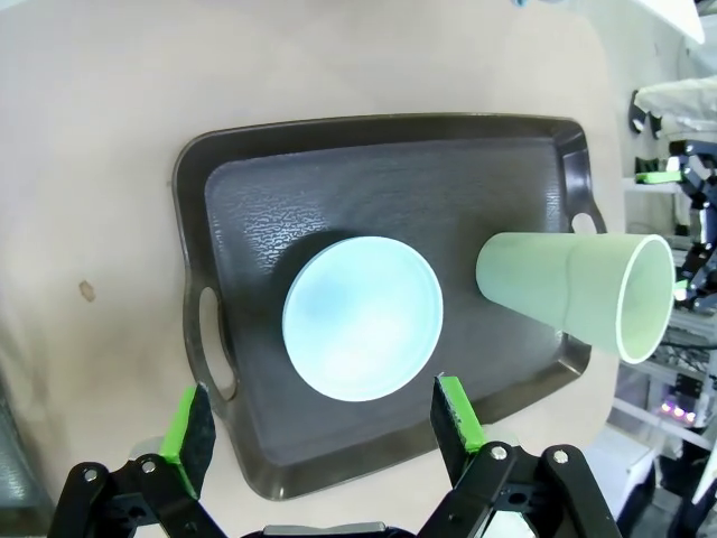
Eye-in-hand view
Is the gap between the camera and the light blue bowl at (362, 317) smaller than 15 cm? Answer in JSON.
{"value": false}
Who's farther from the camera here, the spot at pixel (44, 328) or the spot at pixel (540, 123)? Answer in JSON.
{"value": "spot at pixel (540, 123)"}
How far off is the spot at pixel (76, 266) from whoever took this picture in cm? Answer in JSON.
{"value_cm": 24.1}
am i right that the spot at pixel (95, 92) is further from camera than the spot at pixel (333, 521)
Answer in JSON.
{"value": false}
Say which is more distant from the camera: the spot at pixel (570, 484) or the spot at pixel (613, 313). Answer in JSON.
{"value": "spot at pixel (613, 313)"}
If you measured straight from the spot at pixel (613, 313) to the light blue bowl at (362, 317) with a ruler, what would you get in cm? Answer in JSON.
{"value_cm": 16.1}
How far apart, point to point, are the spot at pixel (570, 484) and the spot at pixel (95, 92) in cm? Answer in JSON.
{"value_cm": 33.4}
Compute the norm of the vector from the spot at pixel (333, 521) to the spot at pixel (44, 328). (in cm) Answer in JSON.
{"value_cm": 31.5}
